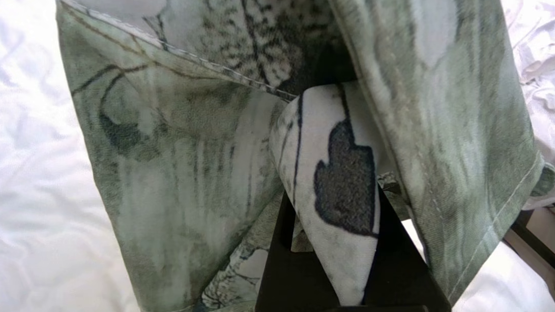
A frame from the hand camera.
**Is point (56, 198) out past 20 cm from the camera? Yes or no?**
Yes

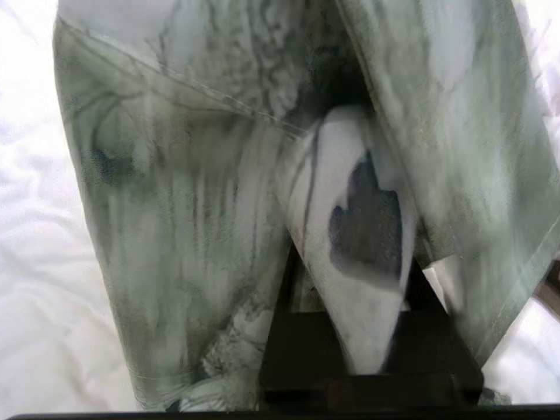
**Is point (18, 356) out past 90 cm from the camera? Yes or no?**
No

